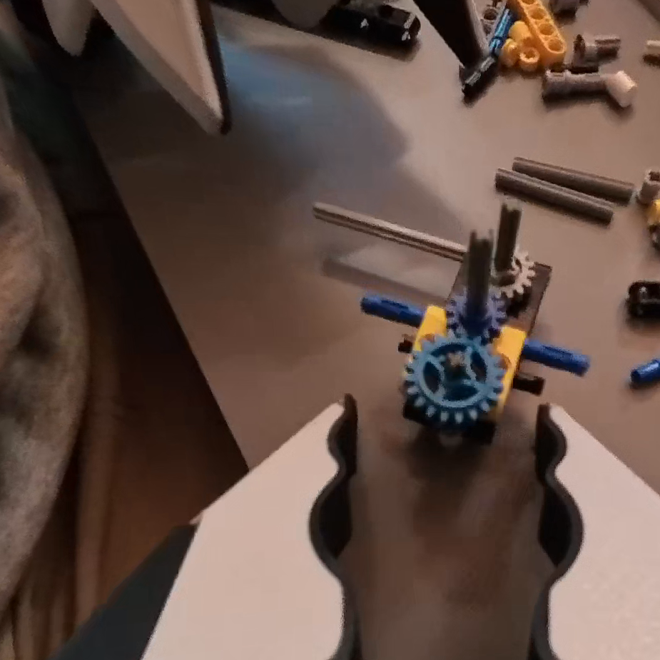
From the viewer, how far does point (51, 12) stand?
0.170 meters

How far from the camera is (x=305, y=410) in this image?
16.5cm

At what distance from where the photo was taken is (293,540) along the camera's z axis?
3.43 inches

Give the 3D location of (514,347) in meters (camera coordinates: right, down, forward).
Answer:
(0.043, 0.005, 0.131)

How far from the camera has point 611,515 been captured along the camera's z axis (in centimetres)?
8.3

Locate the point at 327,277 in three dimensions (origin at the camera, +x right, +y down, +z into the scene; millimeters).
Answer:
(1, -14, 187)

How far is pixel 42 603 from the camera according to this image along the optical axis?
0.184 meters

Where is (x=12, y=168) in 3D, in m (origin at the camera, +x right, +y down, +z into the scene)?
(-0.081, -0.039, 0.188)

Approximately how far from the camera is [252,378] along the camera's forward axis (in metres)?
0.173

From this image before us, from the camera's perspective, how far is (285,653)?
67 millimetres

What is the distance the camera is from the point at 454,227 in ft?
0.621

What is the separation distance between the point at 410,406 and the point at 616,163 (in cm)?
11.9

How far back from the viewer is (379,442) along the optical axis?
15.6 centimetres
